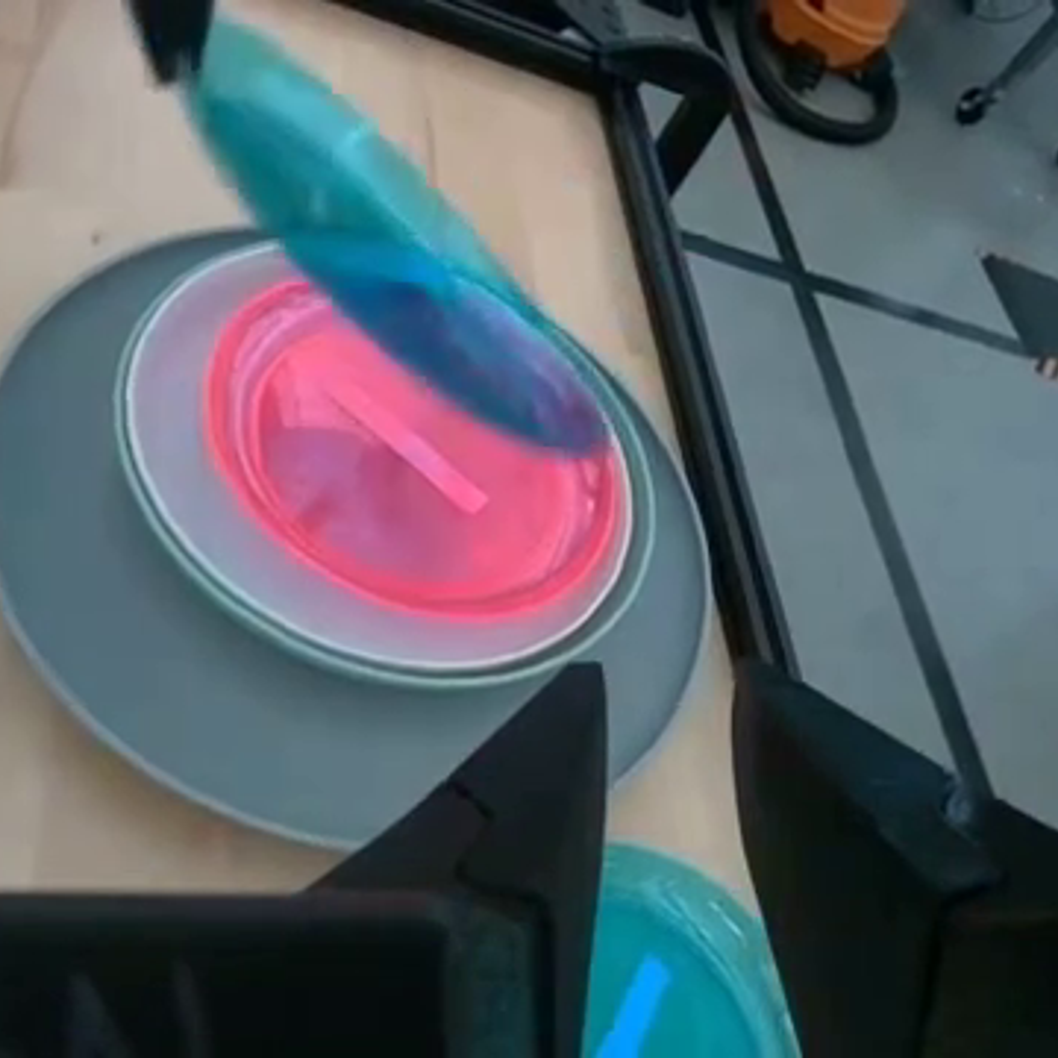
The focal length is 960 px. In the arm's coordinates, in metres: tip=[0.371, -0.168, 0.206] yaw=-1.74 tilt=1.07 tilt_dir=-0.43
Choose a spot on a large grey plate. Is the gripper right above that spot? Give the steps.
Large grey plate: at (69, 636)
Where the gripper would land: (275, 1021)
Offset right in the image ≈ -0.081 m
Offset up in the image ≈ 0.092 m
Image right, in the arm's axes = (cos(yaw), sin(yaw)) = (cos(-1.74), sin(-1.74)) = (-0.168, -0.986)
Image up, in the arm's axes = (-sin(yaw), cos(yaw)) = (0.986, -0.168)
Move = offset right * image right + offset up * image up = -0.081 * (-0.168, -0.986) + 0.092 * (0.986, -0.168) = (0.104, 0.064) m
New position = tip + move = (0.371, -0.168) + (0.104, 0.064) = (0.475, -0.104) m
Length of the move = sqrt(0.104^2 + 0.064^2) = 0.122 m
Lined up (within 0.02 m)? 0.122 >= 0.02, so no
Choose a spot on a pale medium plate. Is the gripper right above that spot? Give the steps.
Pale medium plate: at (168, 483)
Where the gripper would land: (275, 1021)
Offset right in the image ≈ -0.067 m
Offset up in the image ≈ 0.137 m
Image right, in the arm's axes = (cos(yaw), sin(yaw)) = (cos(-1.74), sin(-1.74)) = (-0.168, -0.986)
Image up, in the arm's axes = (-sin(yaw), cos(yaw)) = (0.986, -0.168)
Move = offset right * image right + offset up * image up = -0.067 * (-0.168, -0.986) + 0.137 * (0.986, -0.168) = (0.146, 0.043) m
New position = tip + move = (0.371, -0.168) + (0.146, 0.043) = (0.517, -0.125) m
Length of the move = sqrt(0.146^2 + 0.043^2) = 0.152 m
Lined up (within 0.02 m)? 0.152 >= 0.02, so no
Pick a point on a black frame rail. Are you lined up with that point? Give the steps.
Black frame rail: at (703, 418)
Where the gripper would land: (275, 1021)
Offset right in the image ≈ 0.148 m
Offset up in the image ≈ 0.270 m
Image right, in the arm's axes = (cos(yaw), sin(yaw)) = (cos(-1.74), sin(-1.74)) = (-0.168, -0.986)
Image up, in the arm's axes = (-sin(yaw), cos(yaw)) = (0.986, -0.168)
Move = offset right * image right + offset up * image up = 0.148 * (-0.168, -0.986) + 0.270 * (0.986, -0.168) = (0.241, -0.191) m
New position = tip + move = (0.371, -0.168) + (0.241, -0.191) = (0.612, -0.359) m
Length of the move = sqrt(0.241^2 + (-0.191)^2) = 0.308 m
Lined up (within 0.02 m)? 0.308 >= 0.02, so no
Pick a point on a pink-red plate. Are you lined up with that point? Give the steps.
Pink-red plate: at (395, 468)
Where the gripper would land: (275, 1021)
Offset right in the image ≈ 0.005 m
Offset up in the image ≈ 0.180 m
Image right, in the arm's axes = (cos(yaw), sin(yaw)) = (cos(-1.74), sin(-1.74)) = (-0.168, -0.986)
Image up, in the arm's axes = (-sin(yaw), cos(yaw)) = (0.986, -0.168)
Move = offset right * image right + offset up * image up = 0.005 * (-0.168, -0.986) + 0.180 * (0.986, -0.168) = (0.177, -0.035) m
New position = tip + move = (0.371, -0.168) + (0.177, -0.035) = (0.548, -0.203) m
Length of the move = sqrt(0.177^2 + (-0.035)^2) = 0.180 m
Lined up (within 0.02 m)? 0.180 >= 0.02, so no
